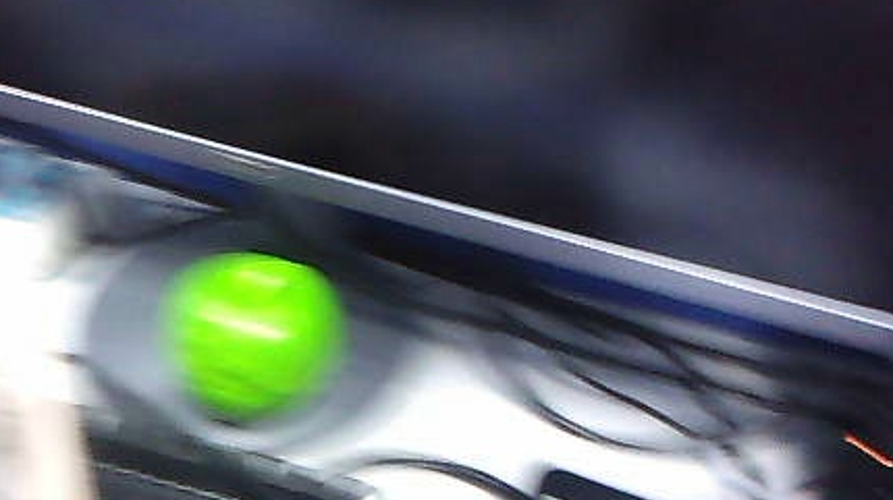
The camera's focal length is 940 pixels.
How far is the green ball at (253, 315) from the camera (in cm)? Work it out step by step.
Real size ≈ 8.5 cm
Edge pixels: (253, 254), (253, 424)
Apparent size = 424 − 254 = 170 px
Distance = focal length × real size / apparent size = 940 × 8.5 / 170 = 47.0 cm
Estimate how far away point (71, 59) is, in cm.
46.4
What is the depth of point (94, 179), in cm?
62.8
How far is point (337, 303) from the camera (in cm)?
57.5
